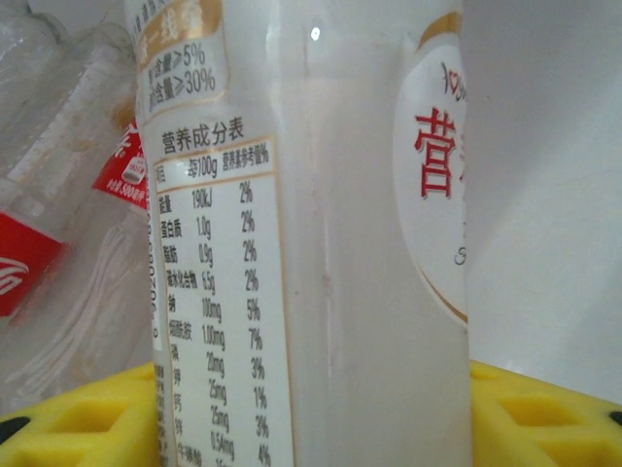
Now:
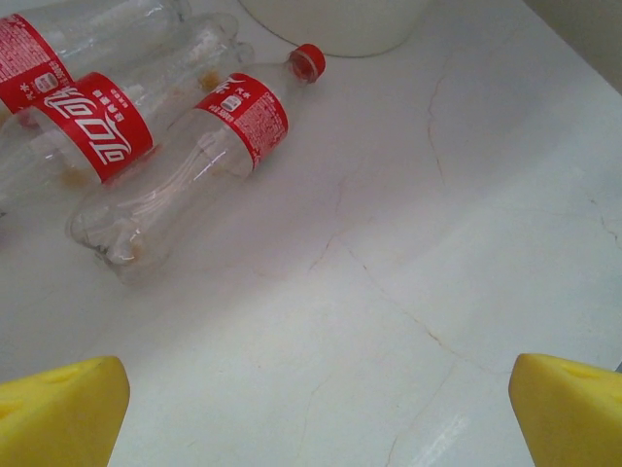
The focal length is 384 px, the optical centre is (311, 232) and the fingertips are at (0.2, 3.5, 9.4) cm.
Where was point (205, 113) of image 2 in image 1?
[105, 196]
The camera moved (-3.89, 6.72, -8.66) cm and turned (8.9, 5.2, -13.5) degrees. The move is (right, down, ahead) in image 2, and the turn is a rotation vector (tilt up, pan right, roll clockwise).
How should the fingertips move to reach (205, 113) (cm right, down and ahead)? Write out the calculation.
Same point in image 1: (105, 196)
Lens distortion: small
Without the rotation = (105, 196) rotated by (-8.9, -5.2, 13.5) degrees = (69, 202)
Disparity in x = 69 − 205 = -136 px
Pixels from centre = 69 − 311 = -242 px
Depth = (focal length × move right − pixels from centre × move ahead) / disparity = (384 × (-3.89) − (-242) × (-8.66)) / (-136) = (-1493.76 − 2095.72) / (-136) = -3589.48 / (-136) = 26.4 cm
Right of the camera = (x − centre x) × depth / focal length = (205 − 311) × 26.4 / 384 = -7.3 cm
Down from the camera = (y − centre y) × depth / focal length = (113 − 232) × 26.4 / 384 = -8.2 cm
From the fingertips = (right, down, depth) − fingertips = (-7.3, -8.2, 26.4) − (0.2, 3.5, 9.4) = (-7.5, -11.7, 17.0) cm
Between the fingers? no
